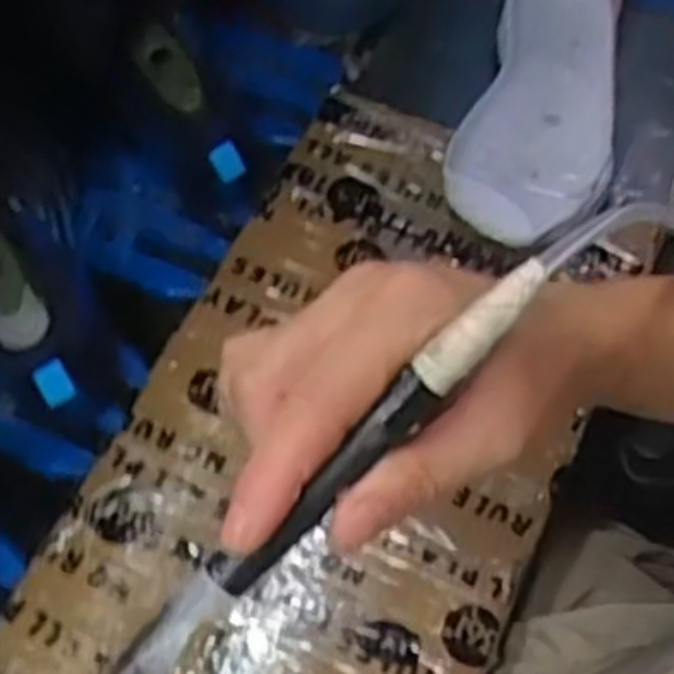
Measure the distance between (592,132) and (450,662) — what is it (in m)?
0.348

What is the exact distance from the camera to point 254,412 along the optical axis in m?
0.331

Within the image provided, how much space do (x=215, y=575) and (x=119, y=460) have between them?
0.313m

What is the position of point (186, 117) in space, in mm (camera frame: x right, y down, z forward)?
(-93, -136, 707)

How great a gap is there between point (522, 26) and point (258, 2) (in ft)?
0.679

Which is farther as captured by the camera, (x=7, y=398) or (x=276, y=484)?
(x=7, y=398)

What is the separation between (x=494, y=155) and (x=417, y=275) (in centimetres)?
39.3

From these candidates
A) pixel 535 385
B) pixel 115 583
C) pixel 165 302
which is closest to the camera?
pixel 535 385

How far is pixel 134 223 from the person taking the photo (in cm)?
74.8

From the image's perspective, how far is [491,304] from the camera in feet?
1.045

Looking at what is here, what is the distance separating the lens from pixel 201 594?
318 mm

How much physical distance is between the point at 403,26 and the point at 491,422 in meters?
0.572

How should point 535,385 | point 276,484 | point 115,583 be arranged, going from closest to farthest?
point 276,484
point 535,385
point 115,583

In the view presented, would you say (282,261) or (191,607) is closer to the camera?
(191,607)

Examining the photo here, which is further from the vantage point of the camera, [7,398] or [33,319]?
[7,398]

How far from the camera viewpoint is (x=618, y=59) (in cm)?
75.9

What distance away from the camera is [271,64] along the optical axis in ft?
2.649

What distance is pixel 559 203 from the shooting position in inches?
26.85

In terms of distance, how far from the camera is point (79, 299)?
0.690m

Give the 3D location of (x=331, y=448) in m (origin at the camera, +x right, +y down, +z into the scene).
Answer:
(-0.001, 0.031, 0.310)

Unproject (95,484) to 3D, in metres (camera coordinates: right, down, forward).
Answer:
(-0.132, 0.081, 0.615)

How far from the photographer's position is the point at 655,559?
0.673 metres

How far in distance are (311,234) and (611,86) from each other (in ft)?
0.738
